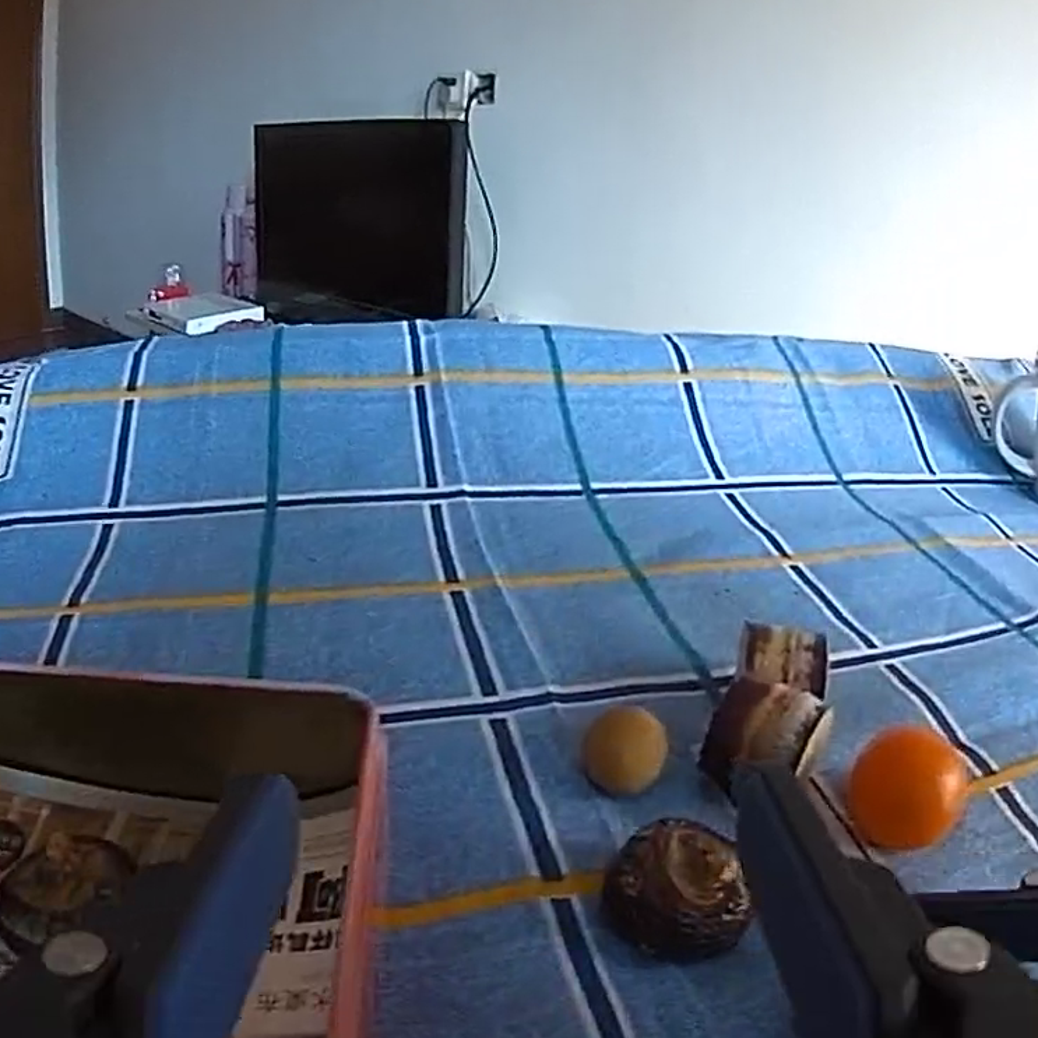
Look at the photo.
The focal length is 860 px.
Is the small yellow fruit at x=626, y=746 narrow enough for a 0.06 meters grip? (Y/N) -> Y
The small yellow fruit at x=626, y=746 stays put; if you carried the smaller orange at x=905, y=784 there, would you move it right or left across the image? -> left
